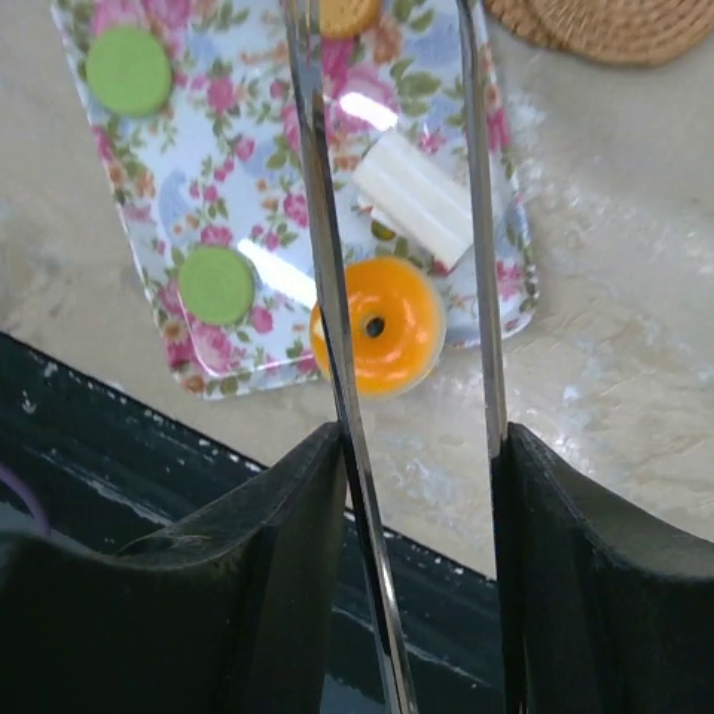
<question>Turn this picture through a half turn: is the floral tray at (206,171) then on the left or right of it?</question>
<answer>Right.</answer>
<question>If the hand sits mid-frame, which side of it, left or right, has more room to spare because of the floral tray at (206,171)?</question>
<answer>Right.</answer>
